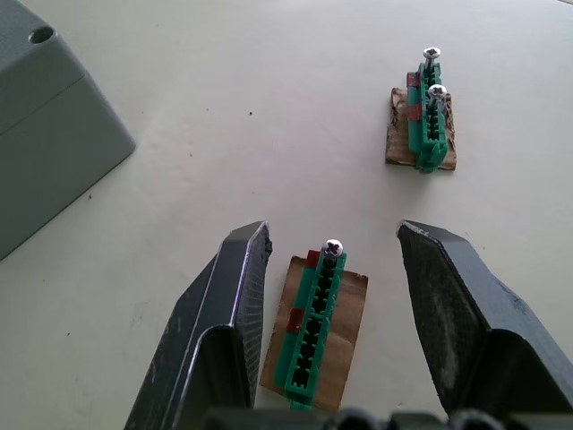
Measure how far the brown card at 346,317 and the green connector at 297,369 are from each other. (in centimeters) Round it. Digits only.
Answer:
2
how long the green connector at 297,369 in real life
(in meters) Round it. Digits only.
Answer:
0.04
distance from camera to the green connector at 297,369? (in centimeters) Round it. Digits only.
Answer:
10
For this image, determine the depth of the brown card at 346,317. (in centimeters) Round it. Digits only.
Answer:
11
